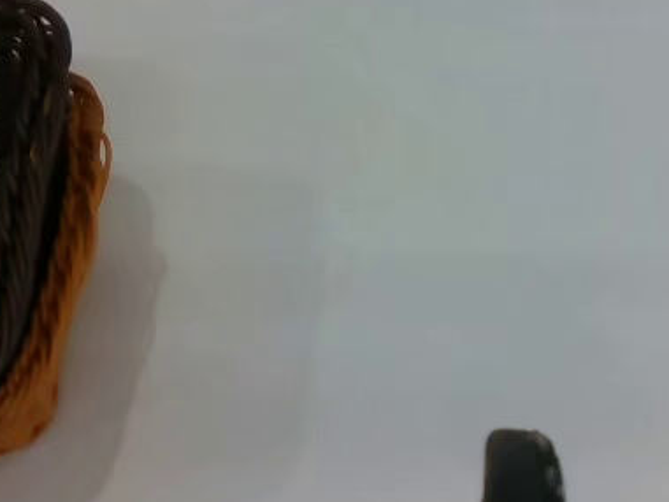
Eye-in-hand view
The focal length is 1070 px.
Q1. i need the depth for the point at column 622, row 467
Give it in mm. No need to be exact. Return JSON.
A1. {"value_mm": 491}

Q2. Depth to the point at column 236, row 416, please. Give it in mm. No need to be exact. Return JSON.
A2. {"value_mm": 516}

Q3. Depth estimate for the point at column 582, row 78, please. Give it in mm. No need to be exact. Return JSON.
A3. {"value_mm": 613}

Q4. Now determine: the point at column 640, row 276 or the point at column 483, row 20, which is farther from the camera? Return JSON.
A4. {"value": "point at column 483, row 20"}

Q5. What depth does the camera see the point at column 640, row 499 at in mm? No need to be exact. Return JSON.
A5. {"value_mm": 483}

